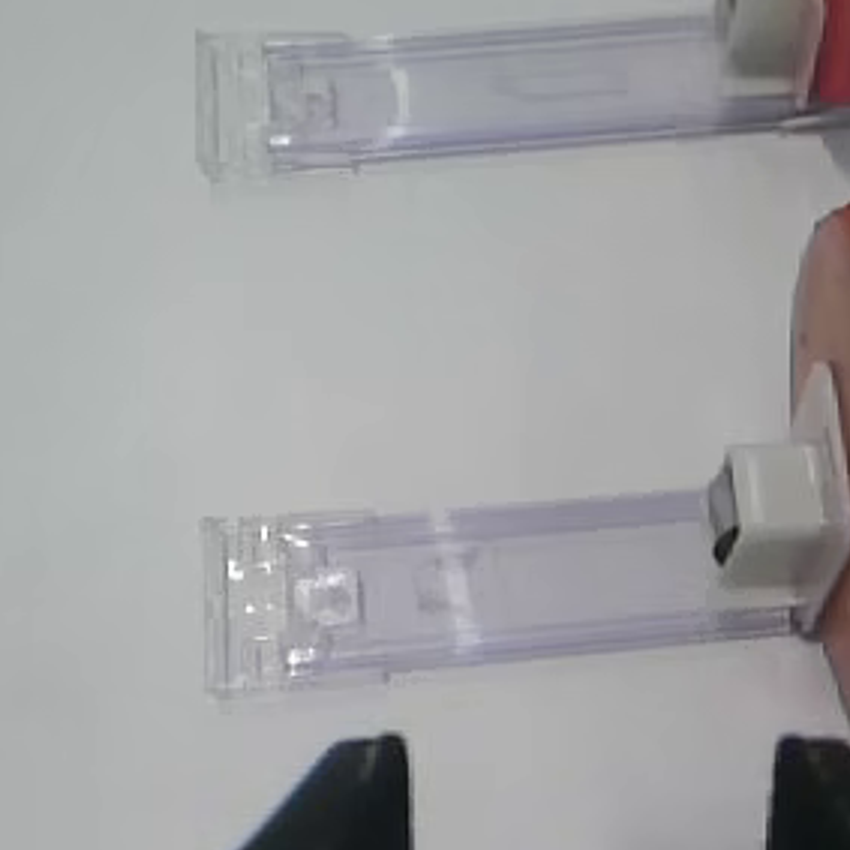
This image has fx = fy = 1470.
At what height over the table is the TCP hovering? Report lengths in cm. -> 17.9 cm
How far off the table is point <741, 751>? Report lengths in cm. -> 0.0 cm
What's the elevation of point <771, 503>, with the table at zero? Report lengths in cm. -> 4.5 cm
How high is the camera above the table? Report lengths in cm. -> 30.2 cm
